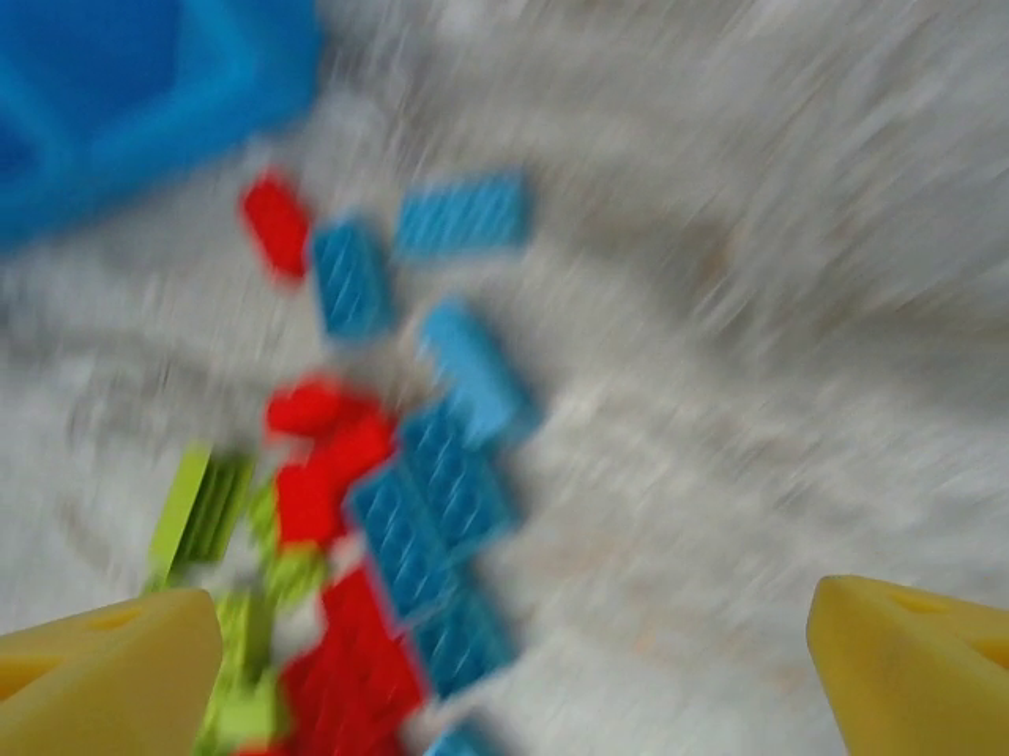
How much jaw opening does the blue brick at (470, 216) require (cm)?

I'd say 3.6 cm.

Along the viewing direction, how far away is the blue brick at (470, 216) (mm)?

Close to 285 mm.

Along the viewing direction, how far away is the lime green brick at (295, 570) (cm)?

Maybe 29.6 cm.

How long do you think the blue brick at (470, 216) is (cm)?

6.5 cm.

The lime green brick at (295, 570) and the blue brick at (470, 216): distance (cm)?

Approximately 18.9 cm.

